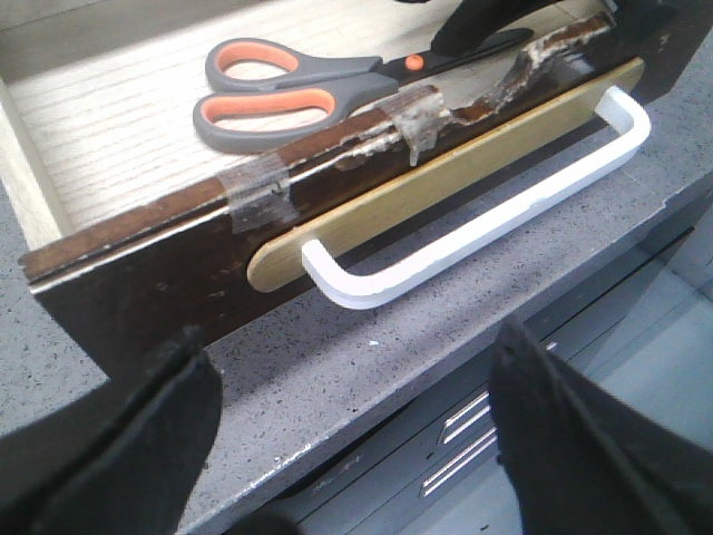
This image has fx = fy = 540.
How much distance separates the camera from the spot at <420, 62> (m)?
0.29

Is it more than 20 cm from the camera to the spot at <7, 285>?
Yes

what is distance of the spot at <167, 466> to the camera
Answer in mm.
93

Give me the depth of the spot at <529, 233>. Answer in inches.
15

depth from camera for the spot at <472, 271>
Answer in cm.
36

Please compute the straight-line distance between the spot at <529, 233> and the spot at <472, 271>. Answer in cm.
5

